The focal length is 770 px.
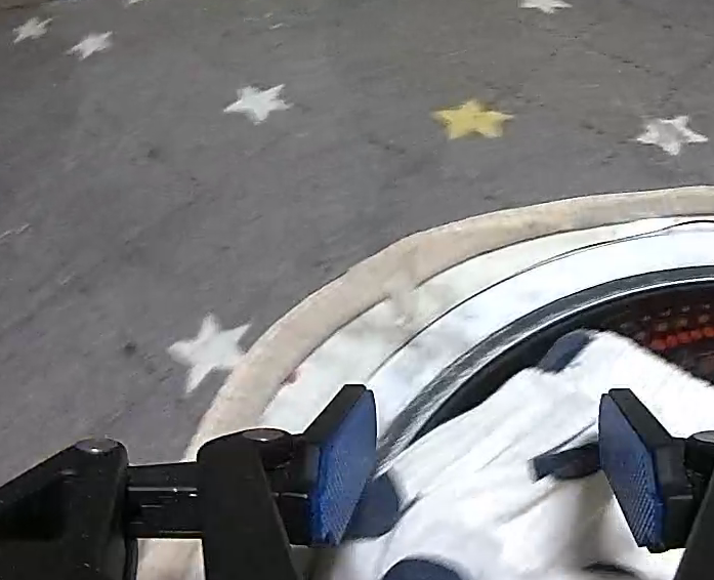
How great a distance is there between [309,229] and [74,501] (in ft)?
0.535

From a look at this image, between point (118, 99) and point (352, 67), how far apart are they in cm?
10.1

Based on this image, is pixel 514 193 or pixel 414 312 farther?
pixel 514 193

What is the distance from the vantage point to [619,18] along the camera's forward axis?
0.326 metres

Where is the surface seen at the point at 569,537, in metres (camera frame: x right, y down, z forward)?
(0.044, 0.054, 0.156)

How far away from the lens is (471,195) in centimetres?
24.8

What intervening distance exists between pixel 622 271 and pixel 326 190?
0.100 metres

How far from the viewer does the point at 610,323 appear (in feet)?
0.688

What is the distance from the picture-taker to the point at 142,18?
358 millimetres

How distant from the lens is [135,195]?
0.262 m

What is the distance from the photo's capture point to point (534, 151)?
0.262 meters

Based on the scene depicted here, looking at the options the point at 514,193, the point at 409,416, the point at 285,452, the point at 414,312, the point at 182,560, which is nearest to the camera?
the point at 285,452

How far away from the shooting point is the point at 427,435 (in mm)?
182

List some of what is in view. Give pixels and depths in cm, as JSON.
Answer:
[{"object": "grey cover", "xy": [74, 166], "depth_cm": 27.7}]

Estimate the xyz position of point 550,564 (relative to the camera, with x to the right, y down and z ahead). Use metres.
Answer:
(0.039, 0.059, 0.151)

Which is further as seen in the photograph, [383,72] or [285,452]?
[383,72]

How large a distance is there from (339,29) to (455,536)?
244mm

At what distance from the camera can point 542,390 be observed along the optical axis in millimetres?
182
